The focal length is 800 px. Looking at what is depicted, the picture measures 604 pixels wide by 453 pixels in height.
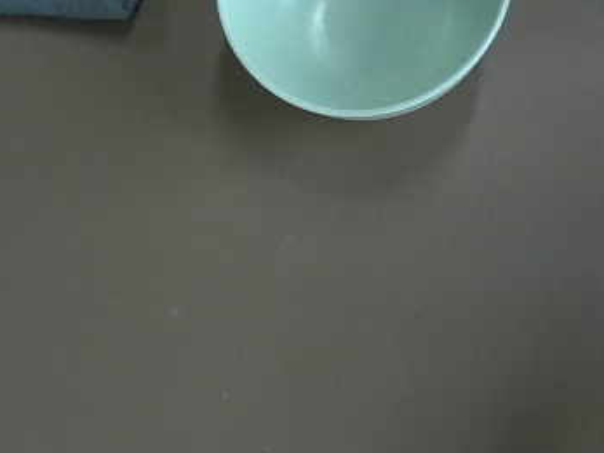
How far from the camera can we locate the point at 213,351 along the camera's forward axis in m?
0.41

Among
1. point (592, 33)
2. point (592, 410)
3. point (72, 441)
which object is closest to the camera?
point (592, 410)

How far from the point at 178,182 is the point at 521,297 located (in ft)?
0.60

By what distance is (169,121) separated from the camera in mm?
430

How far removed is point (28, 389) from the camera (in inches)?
16.77

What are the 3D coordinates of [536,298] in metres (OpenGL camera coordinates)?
(0.110, -0.034, -0.373)

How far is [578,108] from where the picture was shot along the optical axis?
1.249 ft

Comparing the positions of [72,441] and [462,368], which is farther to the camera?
[72,441]

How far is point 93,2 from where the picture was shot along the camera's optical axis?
433 millimetres

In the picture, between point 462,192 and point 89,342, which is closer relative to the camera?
point 462,192

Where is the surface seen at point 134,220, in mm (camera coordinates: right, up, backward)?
(-88, 3, -427)

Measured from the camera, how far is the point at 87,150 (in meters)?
0.44

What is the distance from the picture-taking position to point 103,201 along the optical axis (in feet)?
1.42

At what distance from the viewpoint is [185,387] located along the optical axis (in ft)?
1.33

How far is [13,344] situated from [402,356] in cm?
20.6

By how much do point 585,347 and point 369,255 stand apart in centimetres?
10.9

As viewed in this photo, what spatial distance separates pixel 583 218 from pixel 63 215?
10.53 inches

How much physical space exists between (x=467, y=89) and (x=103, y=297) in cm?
21.4

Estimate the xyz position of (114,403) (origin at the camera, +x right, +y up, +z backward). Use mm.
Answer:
(-95, -90, -414)

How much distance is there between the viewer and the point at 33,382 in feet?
1.40

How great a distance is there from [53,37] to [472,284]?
26.7 centimetres

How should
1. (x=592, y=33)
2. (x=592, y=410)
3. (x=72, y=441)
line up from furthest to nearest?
(x=72, y=441)
(x=592, y=33)
(x=592, y=410)
